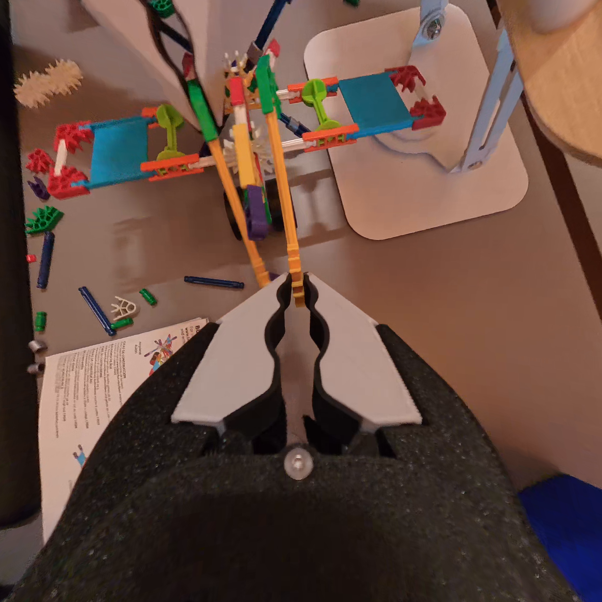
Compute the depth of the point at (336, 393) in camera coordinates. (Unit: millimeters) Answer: Approximately 70 mm.
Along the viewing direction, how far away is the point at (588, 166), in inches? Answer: Somewhere near 9.1 in.
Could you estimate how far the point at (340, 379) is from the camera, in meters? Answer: I'd estimate 0.073 m.
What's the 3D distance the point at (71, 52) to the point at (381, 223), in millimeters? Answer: ~378 mm
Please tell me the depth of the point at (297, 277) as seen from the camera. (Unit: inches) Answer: About 5.4 in from the camera.
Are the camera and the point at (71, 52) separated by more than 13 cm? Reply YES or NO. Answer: YES.
